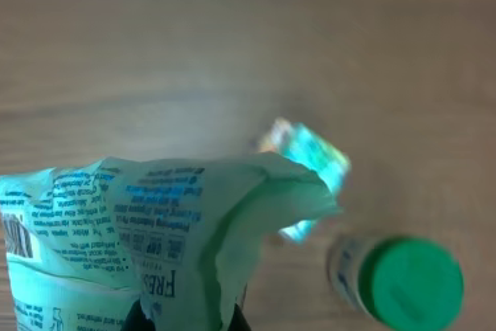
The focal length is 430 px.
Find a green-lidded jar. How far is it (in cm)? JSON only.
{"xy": [394, 274], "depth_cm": 28.7}
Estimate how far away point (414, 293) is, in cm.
28.6
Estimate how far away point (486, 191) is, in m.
0.38
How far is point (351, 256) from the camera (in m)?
0.33
